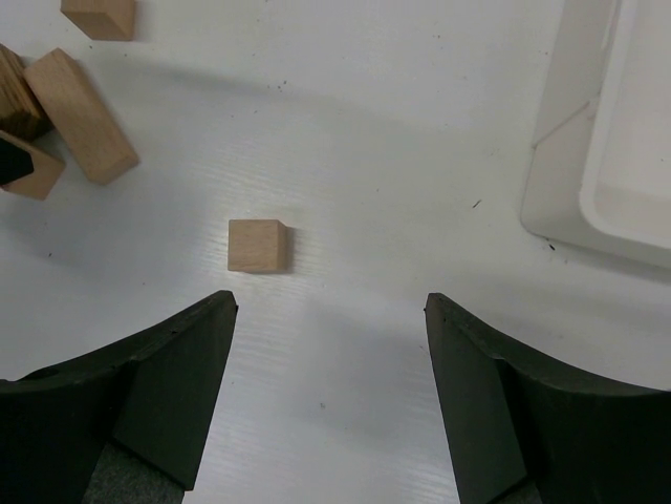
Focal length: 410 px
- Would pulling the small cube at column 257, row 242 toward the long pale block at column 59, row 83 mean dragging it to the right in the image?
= no
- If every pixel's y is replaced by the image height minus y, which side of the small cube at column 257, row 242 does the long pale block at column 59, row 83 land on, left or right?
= left
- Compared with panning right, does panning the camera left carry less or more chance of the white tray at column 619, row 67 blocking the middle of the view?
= less
